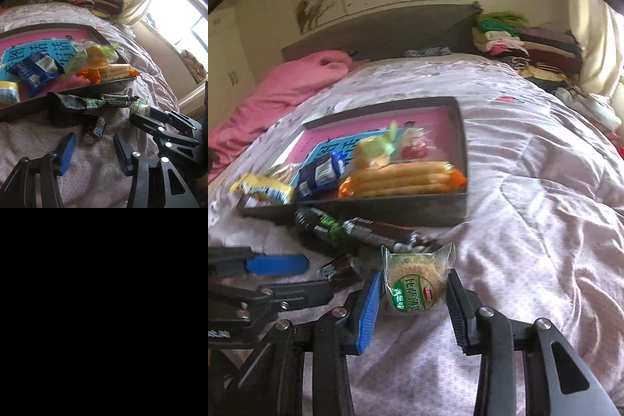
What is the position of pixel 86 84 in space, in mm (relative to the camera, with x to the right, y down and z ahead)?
(-27, -31, 150)

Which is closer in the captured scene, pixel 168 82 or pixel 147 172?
pixel 147 172

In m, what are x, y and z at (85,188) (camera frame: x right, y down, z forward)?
(-0.020, 0.102, 0.085)

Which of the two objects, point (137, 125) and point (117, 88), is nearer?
point (137, 125)

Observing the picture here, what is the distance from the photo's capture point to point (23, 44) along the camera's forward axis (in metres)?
0.132

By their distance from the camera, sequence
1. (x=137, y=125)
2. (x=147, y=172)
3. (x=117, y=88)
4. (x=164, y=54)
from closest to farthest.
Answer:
(x=147, y=172), (x=137, y=125), (x=117, y=88), (x=164, y=54)

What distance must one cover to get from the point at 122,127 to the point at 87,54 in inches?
4.77

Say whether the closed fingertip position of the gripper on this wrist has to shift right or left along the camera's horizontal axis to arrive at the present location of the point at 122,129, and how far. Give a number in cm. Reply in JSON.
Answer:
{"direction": "right", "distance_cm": 4.1}

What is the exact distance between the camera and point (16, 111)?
7.4cm

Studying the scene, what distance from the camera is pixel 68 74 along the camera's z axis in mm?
127

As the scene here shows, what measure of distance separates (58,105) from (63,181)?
88mm

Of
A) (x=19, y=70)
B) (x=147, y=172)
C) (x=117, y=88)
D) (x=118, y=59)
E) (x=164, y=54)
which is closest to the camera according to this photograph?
(x=147, y=172)

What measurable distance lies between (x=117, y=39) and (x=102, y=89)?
31.7cm

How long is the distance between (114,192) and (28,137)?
0.133m

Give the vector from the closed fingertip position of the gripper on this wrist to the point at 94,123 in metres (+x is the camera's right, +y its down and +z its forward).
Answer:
(-0.001, -0.017, 0.001)

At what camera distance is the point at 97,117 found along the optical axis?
13.5cm

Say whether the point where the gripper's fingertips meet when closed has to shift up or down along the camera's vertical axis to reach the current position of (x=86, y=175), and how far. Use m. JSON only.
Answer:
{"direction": "down", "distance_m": 0.044}

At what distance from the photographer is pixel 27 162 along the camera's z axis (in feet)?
0.172

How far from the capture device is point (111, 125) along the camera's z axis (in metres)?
0.147

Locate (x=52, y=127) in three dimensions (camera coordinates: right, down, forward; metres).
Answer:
(-0.061, 0.028, 0.104)

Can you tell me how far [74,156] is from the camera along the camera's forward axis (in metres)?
0.103

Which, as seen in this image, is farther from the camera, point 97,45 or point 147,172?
point 97,45

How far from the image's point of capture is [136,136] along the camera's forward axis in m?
0.155

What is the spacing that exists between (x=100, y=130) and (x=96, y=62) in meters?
0.088

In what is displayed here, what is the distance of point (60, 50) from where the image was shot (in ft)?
0.545

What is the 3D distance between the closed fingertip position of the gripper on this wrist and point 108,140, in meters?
0.021

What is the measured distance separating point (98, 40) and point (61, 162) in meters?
0.269
